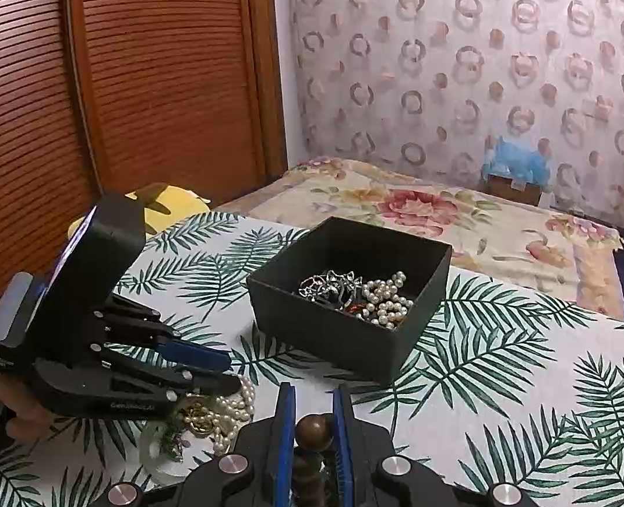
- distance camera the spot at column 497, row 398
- 0.222 m
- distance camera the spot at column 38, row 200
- 0.736 m
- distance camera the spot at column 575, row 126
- 1.482 m
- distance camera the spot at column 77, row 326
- 0.151 m
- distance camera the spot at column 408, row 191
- 1.297 m
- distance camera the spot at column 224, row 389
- 0.238 m
